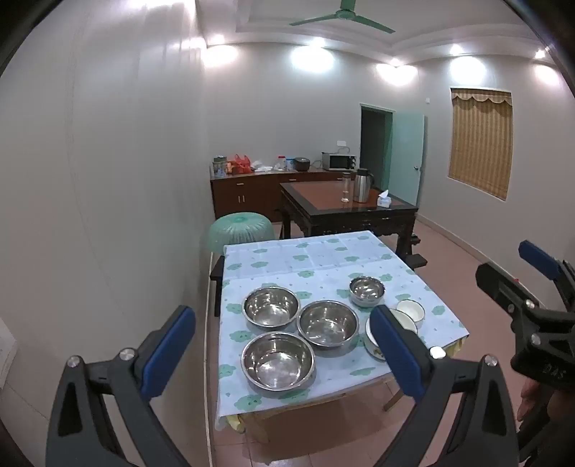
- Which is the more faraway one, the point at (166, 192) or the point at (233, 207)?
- The point at (233, 207).
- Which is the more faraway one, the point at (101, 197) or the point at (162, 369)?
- The point at (101, 197).
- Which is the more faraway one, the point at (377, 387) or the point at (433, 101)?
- The point at (433, 101).
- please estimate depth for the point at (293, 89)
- 286.4 cm.
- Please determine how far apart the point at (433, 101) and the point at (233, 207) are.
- 376.5 cm.
